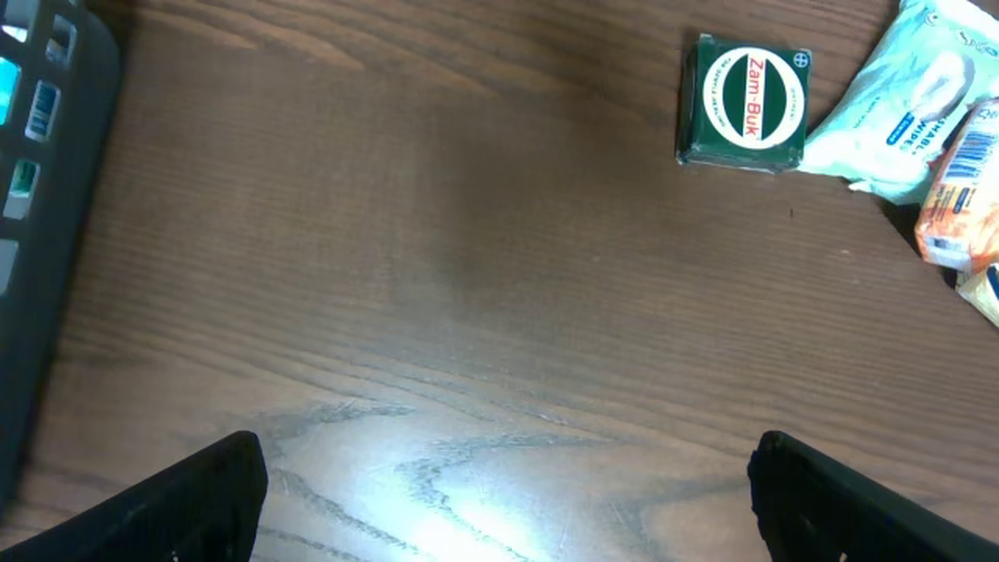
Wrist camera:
(1) Is a small rightward camera yaw a good way to centre the teal wipes pack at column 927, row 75?
Solution: yes
(2) Is the box at column 743, row 94 lost if only the right half of the frame is kept?
Solution: no
(3) Cropping away the half of the image with the box at column 743, row 94, which half would be kept, left or right?
Solution: left
(4) If the camera were rotated 180 degrees about its viewing axis, would the teal wipes pack appear to the left of the gripper?
Solution: yes
